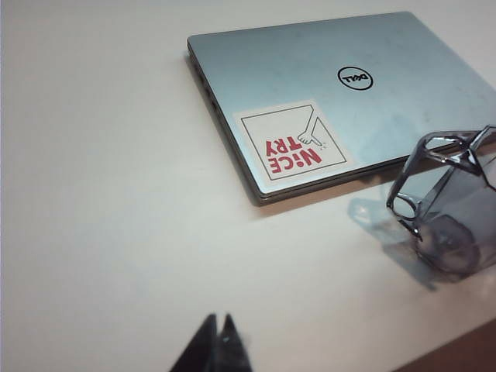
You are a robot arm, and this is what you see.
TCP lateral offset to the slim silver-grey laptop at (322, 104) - right 7.7 cm
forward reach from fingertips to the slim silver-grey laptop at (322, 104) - 29.5 cm
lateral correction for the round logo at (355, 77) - right
